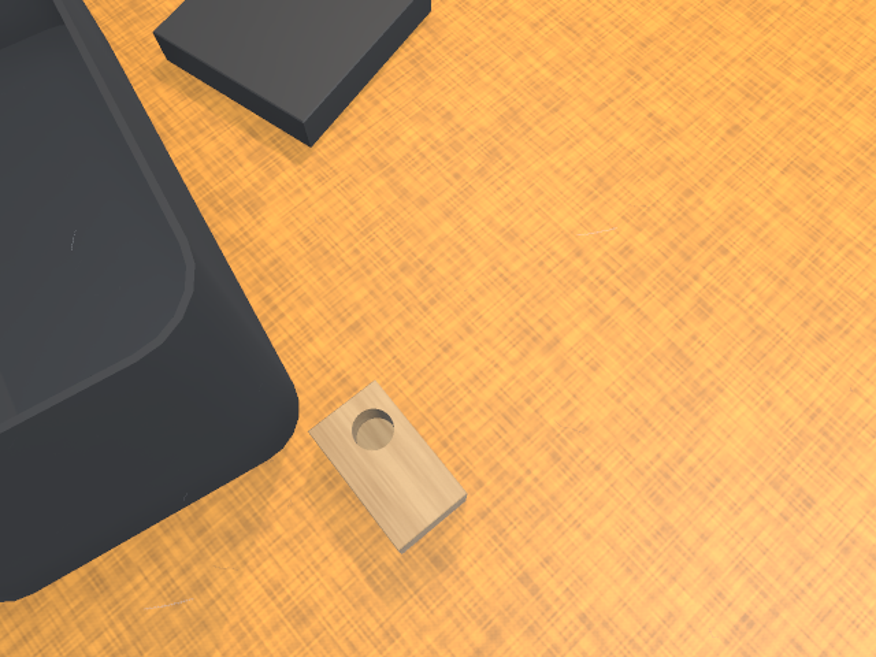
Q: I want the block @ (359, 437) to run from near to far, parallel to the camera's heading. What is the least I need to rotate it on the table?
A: approximately 37 deg
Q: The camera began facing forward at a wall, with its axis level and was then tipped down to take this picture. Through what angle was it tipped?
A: approximately 70 deg
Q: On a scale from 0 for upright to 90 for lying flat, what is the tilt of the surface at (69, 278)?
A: approximately 90 deg
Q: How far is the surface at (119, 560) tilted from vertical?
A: approximately 90 deg
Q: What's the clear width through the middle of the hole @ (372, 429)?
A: approximately 1 inch
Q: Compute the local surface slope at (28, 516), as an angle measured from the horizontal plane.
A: approximately 90 deg
